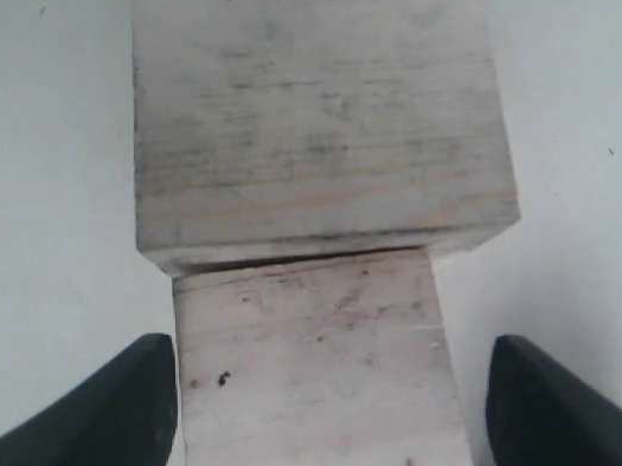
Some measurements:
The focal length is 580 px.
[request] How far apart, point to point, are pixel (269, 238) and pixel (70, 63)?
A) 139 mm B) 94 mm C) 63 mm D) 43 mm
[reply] A)
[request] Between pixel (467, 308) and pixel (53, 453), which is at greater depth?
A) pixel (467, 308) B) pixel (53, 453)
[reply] A)
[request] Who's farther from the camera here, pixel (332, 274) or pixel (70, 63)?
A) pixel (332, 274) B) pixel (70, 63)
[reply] B)
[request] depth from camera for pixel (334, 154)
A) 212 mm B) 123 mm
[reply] B)
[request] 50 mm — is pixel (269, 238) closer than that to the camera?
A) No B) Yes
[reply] A)
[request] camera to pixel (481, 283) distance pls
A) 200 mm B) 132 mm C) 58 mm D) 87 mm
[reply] A)
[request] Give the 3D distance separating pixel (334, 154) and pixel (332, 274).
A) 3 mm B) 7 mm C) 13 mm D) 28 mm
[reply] D)
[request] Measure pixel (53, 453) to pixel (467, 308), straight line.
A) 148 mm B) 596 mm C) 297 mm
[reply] A)
